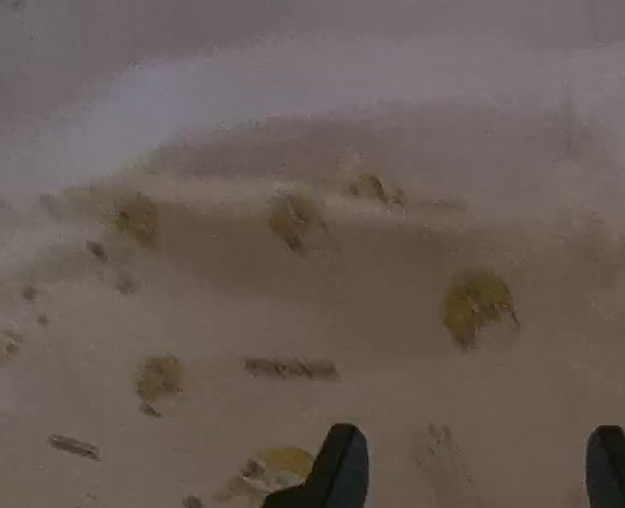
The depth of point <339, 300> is 8.3 inches.
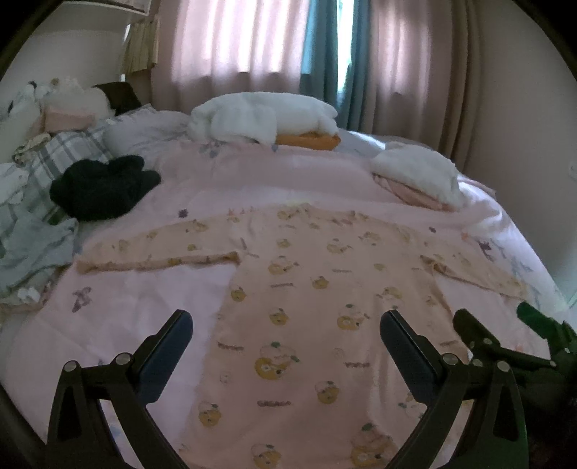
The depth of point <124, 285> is 10.5 inches.
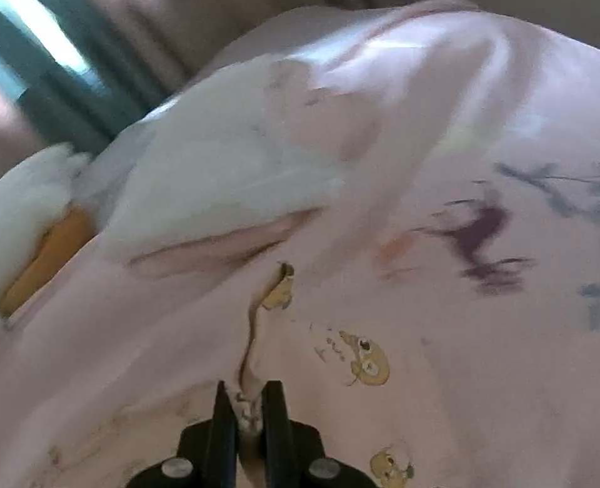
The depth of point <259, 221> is 13.0 inches.
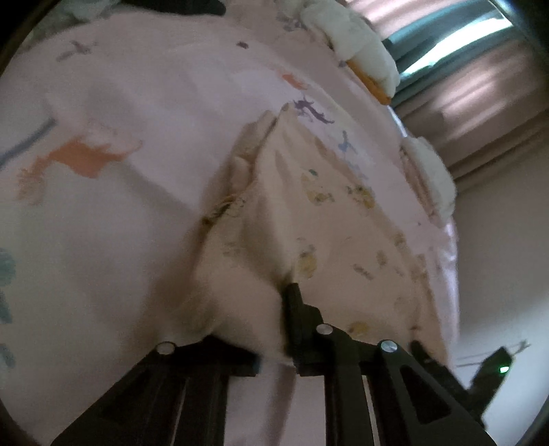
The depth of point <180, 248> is 3.8 inches.
